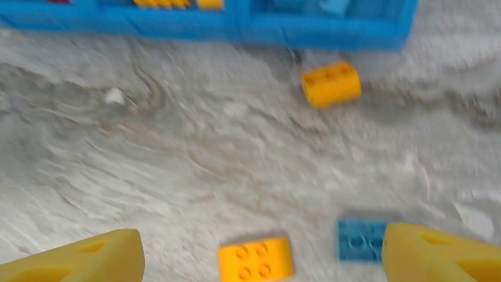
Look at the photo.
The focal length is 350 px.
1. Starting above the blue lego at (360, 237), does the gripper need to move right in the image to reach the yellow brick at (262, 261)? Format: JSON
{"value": "no"}
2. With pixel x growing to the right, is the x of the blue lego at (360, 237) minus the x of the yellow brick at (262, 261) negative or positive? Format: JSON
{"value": "positive"}
